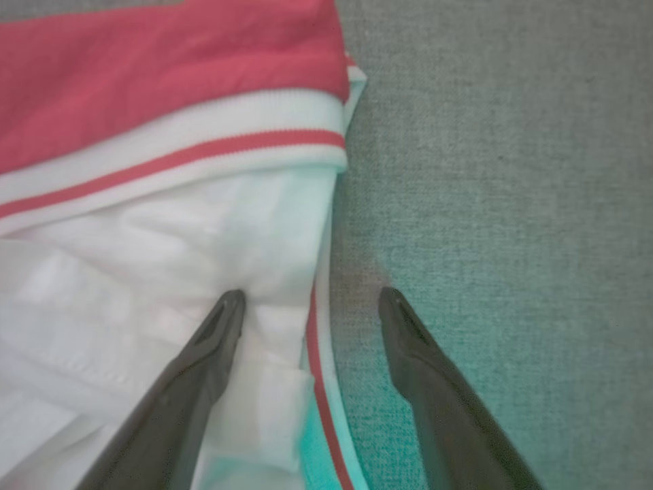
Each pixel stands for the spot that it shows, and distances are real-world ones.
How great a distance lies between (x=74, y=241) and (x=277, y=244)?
0.058m

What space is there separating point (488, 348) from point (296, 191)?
0.251 feet

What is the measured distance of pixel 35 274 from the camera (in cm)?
8.4

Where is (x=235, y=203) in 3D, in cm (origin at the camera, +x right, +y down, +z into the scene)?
(-2.4, -1.1, 8.9)

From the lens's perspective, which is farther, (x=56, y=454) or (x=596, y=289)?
(x=596, y=289)

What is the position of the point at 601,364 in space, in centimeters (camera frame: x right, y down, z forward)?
(8.7, 3.8, 10.7)

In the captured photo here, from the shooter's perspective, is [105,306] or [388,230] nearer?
[105,306]

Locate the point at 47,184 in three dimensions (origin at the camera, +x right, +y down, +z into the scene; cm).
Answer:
(-7.9, -1.7, 9.0)

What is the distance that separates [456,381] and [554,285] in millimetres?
57

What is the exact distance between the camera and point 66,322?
8.2cm

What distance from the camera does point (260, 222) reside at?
8.9cm

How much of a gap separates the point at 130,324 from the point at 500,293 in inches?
4.31

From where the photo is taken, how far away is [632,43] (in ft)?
0.384

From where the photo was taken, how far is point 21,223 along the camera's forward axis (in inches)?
3.51

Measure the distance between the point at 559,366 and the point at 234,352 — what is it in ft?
0.330

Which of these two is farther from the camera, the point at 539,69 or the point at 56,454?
the point at 539,69

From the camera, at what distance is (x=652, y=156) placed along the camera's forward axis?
0.113 m

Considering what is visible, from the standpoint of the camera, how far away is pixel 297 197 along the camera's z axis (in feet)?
0.296

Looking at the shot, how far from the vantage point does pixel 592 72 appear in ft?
0.376

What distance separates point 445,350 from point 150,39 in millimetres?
125

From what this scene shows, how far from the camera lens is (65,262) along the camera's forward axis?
8.6cm
